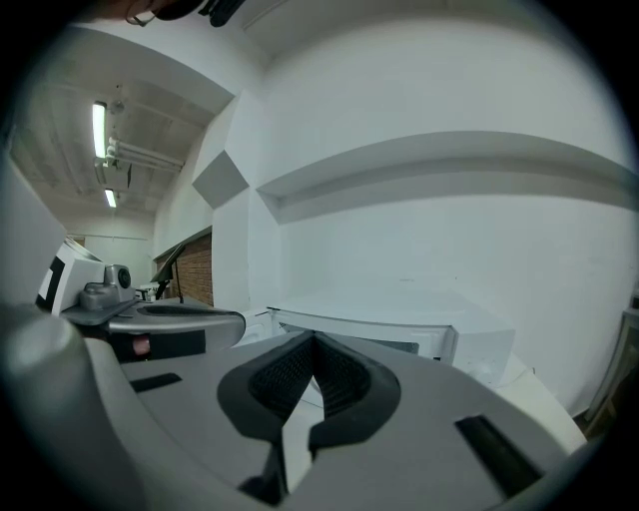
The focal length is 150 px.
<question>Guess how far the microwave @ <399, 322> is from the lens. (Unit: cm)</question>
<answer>It's roughly 20.2 cm from the lens.</answer>
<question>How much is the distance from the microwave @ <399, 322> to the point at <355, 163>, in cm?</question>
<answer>Around 53.5 cm, point to point.</answer>
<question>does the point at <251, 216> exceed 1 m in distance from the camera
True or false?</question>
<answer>false</answer>
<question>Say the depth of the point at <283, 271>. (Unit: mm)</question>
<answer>The camera is 737 mm from the point at <283, 271>.</answer>
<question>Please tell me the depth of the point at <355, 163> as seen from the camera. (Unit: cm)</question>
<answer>It's 50.0 cm away.</answer>
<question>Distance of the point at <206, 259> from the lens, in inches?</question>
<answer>I'd say 47.5 in.</answer>
